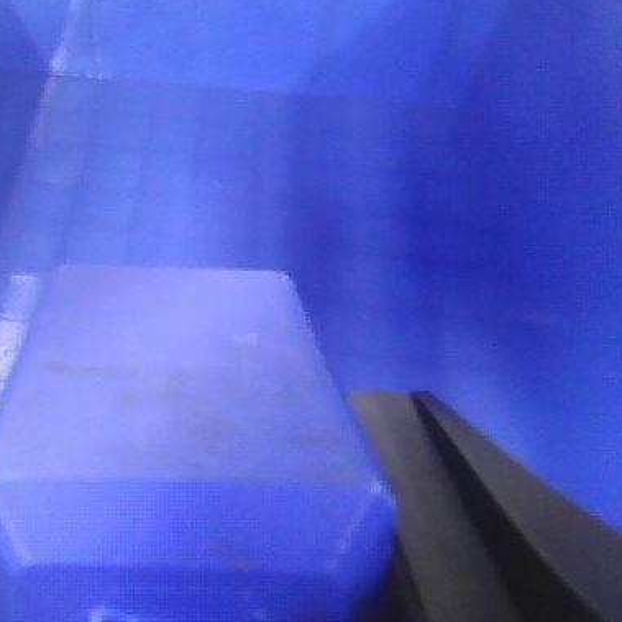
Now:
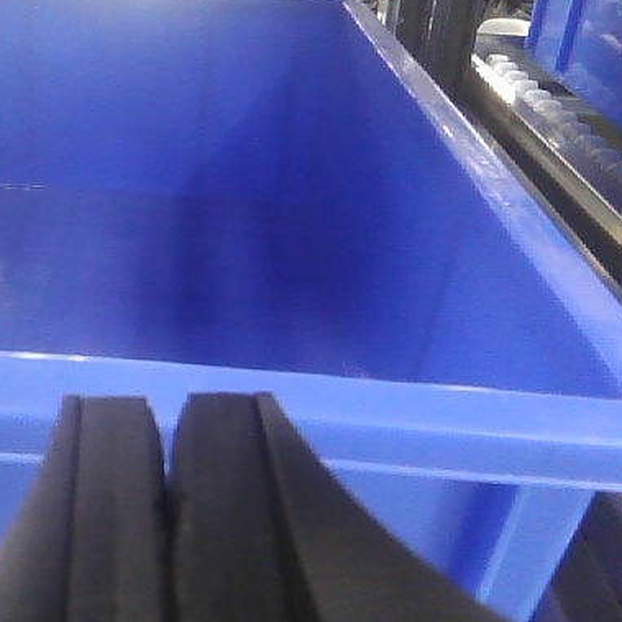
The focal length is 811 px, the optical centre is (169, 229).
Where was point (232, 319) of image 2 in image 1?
[361, 344]
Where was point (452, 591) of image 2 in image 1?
on the gripper
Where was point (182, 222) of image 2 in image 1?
[296, 149]
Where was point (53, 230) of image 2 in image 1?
[126, 167]
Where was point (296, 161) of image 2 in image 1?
[459, 57]
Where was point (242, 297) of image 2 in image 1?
[374, 302]
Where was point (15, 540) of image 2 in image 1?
on the gripper
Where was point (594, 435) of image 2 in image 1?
out of view
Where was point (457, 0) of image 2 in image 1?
out of view
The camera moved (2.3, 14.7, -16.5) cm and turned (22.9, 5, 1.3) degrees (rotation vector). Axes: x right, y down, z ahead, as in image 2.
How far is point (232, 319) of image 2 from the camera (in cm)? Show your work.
Same point in image 1: (361, 344)
Lens distortion: small
Corrected for the turn = (361, 344) rotated by (-22.9, -5, -1.3) degrees = (317, 705)
Parallax in y = 705 − 319 = 386 px
Pixels from centre = 705 − 229 = 476 px
Depth = (focal length × move down − pixels from centre × move ahead) ÷ parallax = (811 × 14.7 − 476 × (-16.5)) ÷ 386 = (11921.7 − (-7854)) ÷ 386 = 19775.7 ÷ 386 = 51.2 cm
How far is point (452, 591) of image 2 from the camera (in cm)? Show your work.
Same point in image 1: it moves with the camera, so can't triangulate
Depth by eye ≈ 7.1 cm
